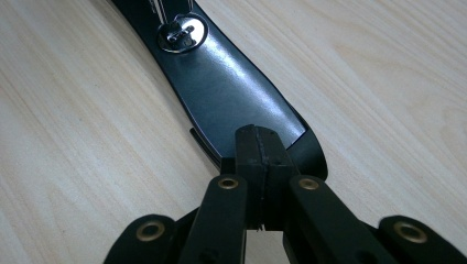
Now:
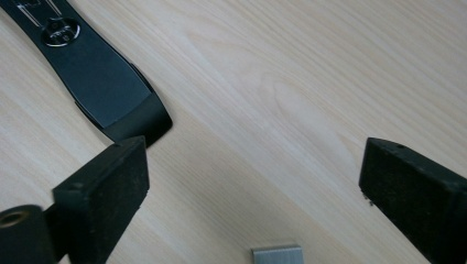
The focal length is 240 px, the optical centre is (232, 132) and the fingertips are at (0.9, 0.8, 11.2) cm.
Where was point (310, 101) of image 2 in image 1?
out of view
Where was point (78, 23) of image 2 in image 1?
[204, 24]
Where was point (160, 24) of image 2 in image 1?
[298, 31]
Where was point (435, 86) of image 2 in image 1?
out of view
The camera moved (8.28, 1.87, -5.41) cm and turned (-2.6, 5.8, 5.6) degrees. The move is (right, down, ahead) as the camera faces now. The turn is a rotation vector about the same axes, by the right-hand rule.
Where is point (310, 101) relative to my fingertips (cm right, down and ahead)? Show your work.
In image 1: out of view, so can't triangulate
Estimated depth: about 20.3 cm
Right of the camera = (x - centre x) * depth / focal length = (310 - 232) * 20.3 / 240 = 6.6 cm
Down from the camera = (y - centre y) * depth / focal length = (101 - 132) * 20.3 / 240 = -2.6 cm
From the fingertips = (right, down, depth) - fingertips = (6.6, -2.6, 20.3) - (0.9, 0.8, 11.2) = (5.7, -3.4, 9.1) cm
Between the fingers? no
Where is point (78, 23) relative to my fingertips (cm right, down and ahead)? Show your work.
In image 1: (204, 24)
Lens distortion: small
Without the rotation = (204, 24) rotated by (2.6, -5.8, -5.6) degrees = (167, 13)
Parallax in x = 167 - 78 = 89 px
Pixels from centre = 167 - 232 = -65 px
Depth = (focal length * move right - pixels from centre * move ahead) / parallax = (240 * 8.28 - (-65) * (-5.41)) / 89 = (1987.2 - 351.65) / 89 = 1635.55 / 89 = 18.4 cm
Right of the camera: about -11.9 cm
Down from the camera: about -8.5 cm
From the fingertips = (right, down, depth) - fingertips = (-11.9, -8.5, 18.4) - (0.9, 0.8, 11.2) = (-12.8, -9.3, 7.2) cm
Between the fingers? no
